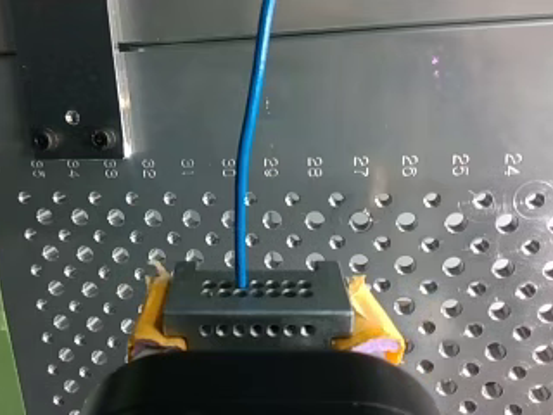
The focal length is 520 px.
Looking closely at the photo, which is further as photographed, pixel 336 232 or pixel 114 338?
pixel 114 338

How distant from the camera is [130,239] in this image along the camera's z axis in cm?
25.9

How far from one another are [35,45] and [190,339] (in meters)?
0.195

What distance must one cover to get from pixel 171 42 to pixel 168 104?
0.027 meters

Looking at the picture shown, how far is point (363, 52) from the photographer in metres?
0.218

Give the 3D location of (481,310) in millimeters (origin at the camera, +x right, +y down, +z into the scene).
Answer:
(91, 46, 237)

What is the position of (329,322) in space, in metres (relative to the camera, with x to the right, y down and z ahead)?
(0.010, 0.022, 0.101)

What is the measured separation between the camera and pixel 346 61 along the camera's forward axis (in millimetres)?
220

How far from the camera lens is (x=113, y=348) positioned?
0.911 feet

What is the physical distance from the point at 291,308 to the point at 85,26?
186 millimetres

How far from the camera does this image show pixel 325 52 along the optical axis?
0.723 ft

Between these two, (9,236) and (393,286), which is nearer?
(393,286)

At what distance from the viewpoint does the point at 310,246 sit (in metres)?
0.243

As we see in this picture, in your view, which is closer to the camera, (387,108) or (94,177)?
(387,108)

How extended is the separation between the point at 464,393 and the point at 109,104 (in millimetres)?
213

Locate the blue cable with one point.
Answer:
(251,130)

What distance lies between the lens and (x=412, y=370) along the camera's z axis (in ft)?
0.819

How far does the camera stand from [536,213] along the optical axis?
0.222 m
